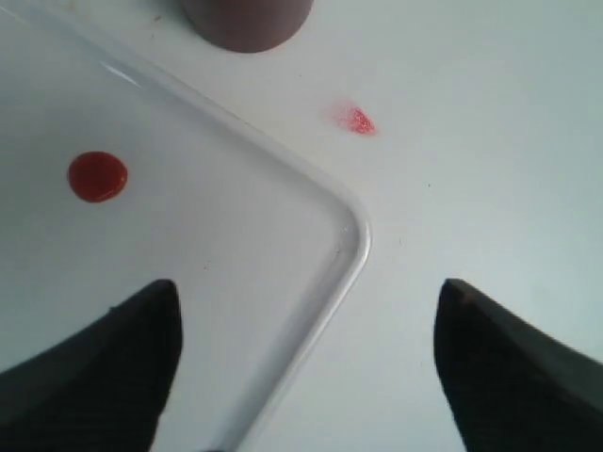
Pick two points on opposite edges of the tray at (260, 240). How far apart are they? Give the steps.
Physical size: about 15.6 cm
Edges: (47, 347), (203, 97)
Apparent size = sqrt((203 - 47)^2 + (347 - 97)^2) = 295 px
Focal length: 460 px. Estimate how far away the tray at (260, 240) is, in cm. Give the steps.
Distance from the camera = focal length * physical size / apparent size = 460 * 15.6 / 295 = 24.3 cm
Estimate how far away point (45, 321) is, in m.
0.248
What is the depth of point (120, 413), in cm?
8.7
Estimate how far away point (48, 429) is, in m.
0.062
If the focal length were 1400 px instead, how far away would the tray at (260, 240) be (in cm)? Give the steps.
Distance from the camera = focal length * physical size / apparent size = 1400 * 15.6 / 295 = 74.0 cm
